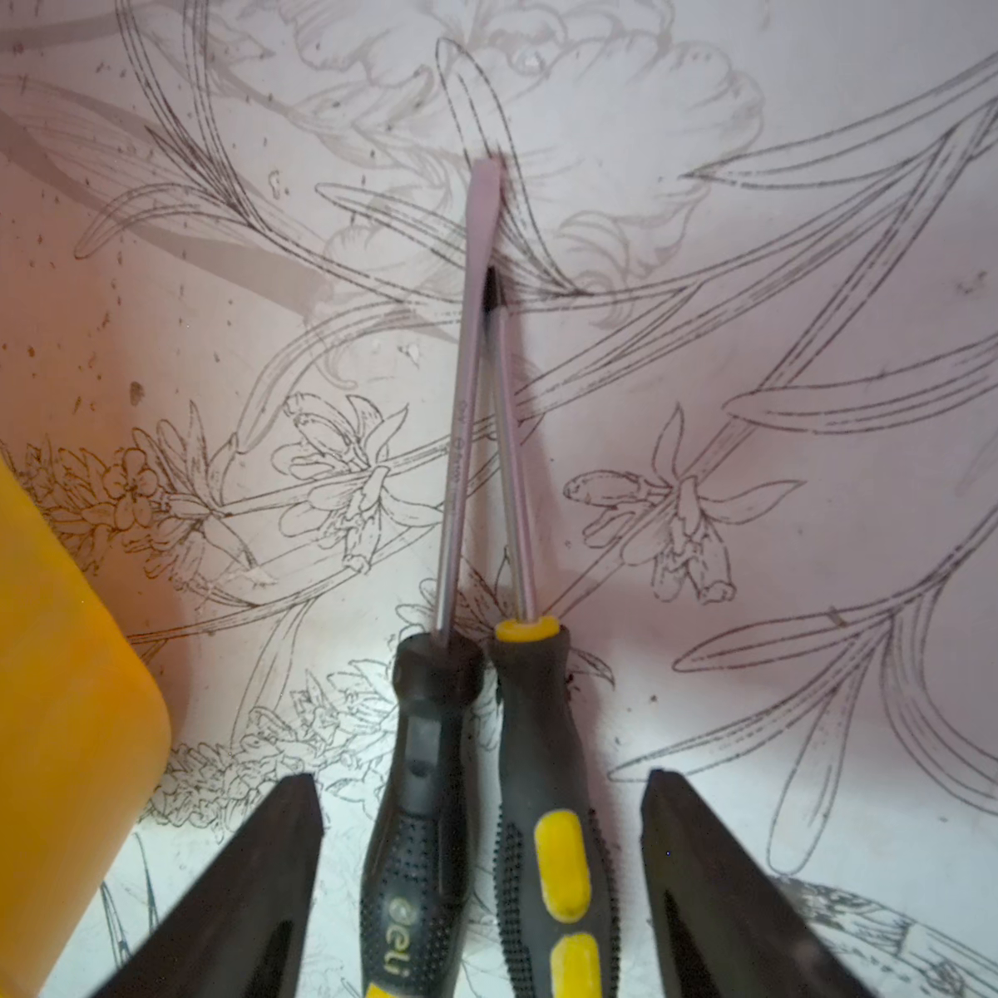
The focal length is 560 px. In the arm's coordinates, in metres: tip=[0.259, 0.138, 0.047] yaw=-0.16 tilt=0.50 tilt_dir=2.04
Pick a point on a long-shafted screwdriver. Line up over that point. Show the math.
Long-shafted screwdriver: at (555, 885)
Going straight down, the gripper lands at: (518, 740)
Offset right in the image ≈ 0.009 m
Offset up in the image ≈ -0.025 m
Image right, in the arm's axes = (cos(yaw), sin(yaw)) = (cos(-0.16), sin(-0.16)) = (0.987, -0.159)
Image up, in the arm's axes = (-sin(yaw), cos(yaw)) = (0.159, 0.987)
Move = offset right × image right + offset up × image up = 0.009 × (0.987, -0.159) + (-0.025) × (0.159, 0.987) = (0.005, -0.026) m
New position = tip + move = (0.259, 0.138) + (0.005, -0.026) = (0.264, 0.112) m
Length of the move = √(0.005² + (-0.026)²) = 0.026 m
Lined up before moving (within 0.02 m)? 0.026 ≥ 0.02, so no
